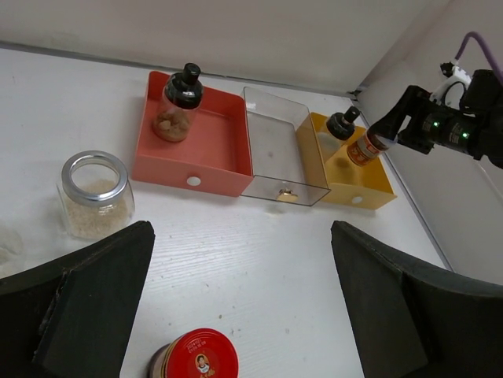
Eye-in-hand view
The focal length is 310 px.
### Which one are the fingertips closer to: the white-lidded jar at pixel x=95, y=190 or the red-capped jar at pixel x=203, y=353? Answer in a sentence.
The red-capped jar is nearer.

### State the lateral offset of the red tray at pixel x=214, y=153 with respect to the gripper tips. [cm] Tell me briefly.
About 6.6 cm to the left, I think.

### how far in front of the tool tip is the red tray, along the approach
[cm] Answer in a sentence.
The red tray is 33.4 cm ahead.

